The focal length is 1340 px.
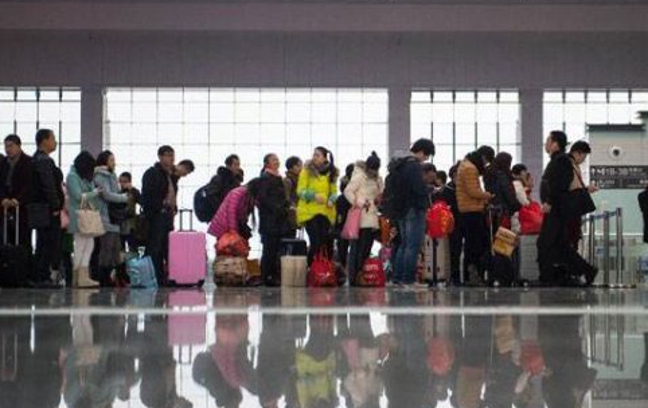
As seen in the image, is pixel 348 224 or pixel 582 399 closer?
pixel 582 399

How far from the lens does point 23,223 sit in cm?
1502

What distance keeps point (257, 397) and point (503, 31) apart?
3288cm

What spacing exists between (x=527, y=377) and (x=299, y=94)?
1354 inches

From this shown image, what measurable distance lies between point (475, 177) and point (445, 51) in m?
21.9

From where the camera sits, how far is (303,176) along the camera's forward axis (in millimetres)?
15566

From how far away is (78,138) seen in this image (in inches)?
1464

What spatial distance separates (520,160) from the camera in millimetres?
36831

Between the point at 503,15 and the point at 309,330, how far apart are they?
1194 inches

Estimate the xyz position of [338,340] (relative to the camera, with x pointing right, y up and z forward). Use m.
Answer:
(0.06, -0.56, 5.48)

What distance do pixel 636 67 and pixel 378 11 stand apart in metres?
7.16

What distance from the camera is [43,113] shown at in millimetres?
37366

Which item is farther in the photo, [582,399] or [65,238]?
[65,238]

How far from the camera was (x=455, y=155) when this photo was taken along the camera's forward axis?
3827 centimetres

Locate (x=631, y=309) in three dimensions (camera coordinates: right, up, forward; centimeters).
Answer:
(195, -67, 848)

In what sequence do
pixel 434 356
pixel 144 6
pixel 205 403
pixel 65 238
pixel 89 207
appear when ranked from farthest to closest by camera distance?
1. pixel 144 6
2. pixel 65 238
3. pixel 89 207
4. pixel 434 356
5. pixel 205 403

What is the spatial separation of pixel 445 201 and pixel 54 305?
25.8 ft

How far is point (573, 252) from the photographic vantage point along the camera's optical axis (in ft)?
46.5

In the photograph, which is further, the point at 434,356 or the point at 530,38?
the point at 530,38

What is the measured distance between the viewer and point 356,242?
16085 mm

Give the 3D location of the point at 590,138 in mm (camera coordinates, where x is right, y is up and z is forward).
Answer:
(5908, 1444, 29589)

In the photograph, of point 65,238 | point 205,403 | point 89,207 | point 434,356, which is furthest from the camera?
point 65,238

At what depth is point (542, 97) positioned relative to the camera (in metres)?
36.8
